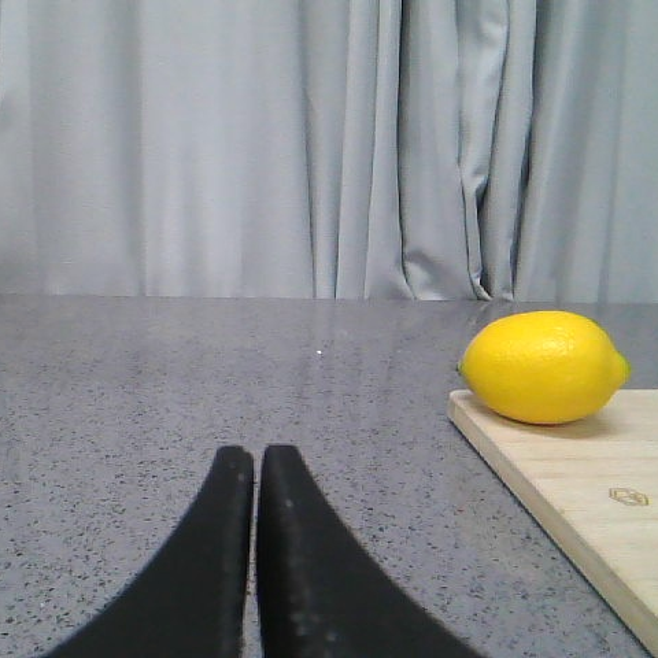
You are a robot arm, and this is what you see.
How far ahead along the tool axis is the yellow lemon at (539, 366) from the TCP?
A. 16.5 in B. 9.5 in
B

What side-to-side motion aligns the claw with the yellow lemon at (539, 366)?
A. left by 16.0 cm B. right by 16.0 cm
B

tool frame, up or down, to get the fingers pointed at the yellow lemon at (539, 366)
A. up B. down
B

